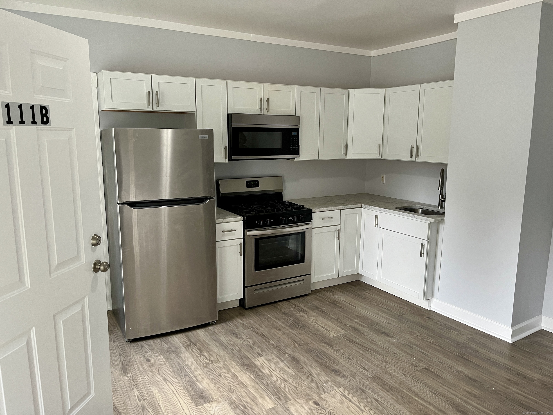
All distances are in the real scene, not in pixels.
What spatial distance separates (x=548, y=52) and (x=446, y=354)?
2.29 metres

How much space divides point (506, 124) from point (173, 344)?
3020mm

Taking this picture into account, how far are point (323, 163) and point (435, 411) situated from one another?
293 cm

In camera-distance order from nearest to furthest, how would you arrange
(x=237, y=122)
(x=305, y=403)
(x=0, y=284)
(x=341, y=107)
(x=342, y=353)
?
(x=0, y=284) → (x=305, y=403) → (x=342, y=353) → (x=237, y=122) → (x=341, y=107)

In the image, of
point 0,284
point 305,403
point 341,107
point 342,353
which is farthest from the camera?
point 341,107

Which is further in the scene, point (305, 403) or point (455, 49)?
point (455, 49)

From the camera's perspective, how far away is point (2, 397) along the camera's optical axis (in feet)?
4.79

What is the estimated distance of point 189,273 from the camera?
3.22m

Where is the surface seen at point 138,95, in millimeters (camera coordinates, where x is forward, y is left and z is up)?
(3252, 1115, 906)

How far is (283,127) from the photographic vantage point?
154 inches

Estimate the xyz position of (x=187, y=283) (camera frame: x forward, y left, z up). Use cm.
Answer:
(323, 71, -61)

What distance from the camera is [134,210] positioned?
2.95m

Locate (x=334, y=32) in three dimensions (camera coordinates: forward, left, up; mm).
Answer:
(3943, -571, 1711)

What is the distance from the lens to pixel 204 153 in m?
3.13

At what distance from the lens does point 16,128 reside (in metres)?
1.47

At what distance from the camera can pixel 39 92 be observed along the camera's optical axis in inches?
61.4

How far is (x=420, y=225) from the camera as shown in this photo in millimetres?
3607

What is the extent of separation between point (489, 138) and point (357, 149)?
1.46m

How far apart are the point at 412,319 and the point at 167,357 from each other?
206cm

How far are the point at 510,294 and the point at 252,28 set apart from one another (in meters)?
3.18

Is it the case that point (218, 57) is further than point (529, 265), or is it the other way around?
point (218, 57)

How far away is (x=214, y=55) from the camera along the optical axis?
12.7 feet

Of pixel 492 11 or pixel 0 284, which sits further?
pixel 492 11
